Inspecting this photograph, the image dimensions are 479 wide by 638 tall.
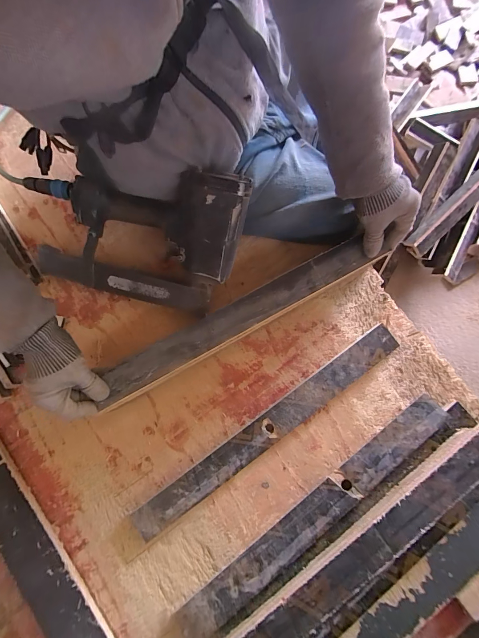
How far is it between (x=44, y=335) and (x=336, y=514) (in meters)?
0.47

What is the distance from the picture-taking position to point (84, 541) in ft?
1.50

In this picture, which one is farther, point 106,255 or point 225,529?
point 106,255

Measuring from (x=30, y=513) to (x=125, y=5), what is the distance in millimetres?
616

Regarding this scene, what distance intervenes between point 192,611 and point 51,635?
0.20 metres

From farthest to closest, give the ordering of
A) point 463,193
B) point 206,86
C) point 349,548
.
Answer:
point 463,193, point 349,548, point 206,86

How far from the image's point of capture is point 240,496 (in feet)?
1.52

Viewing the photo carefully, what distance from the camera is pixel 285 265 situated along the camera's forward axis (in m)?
0.53

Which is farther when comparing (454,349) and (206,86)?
(454,349)

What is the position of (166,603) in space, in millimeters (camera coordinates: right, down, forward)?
(-109, 428, 440)

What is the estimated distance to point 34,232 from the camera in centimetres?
54.1

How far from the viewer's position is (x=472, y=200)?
3.254 feet

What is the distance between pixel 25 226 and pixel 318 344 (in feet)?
1.89

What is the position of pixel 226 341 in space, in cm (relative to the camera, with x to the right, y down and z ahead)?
(-2.0, 3.4, 44.5)

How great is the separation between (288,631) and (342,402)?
30.3 cm

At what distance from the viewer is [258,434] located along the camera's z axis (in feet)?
1.53

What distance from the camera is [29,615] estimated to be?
433 millimetres

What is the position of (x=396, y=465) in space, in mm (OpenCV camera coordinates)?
(242, 225, 450)

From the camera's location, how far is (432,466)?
1.396ft

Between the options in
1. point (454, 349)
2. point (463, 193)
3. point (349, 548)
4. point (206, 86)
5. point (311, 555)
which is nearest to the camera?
point (206, 86)

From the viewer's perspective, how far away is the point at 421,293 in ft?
3.87

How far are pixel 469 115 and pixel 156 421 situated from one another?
1551 mm

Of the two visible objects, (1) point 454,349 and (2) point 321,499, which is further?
(1) point 454,349
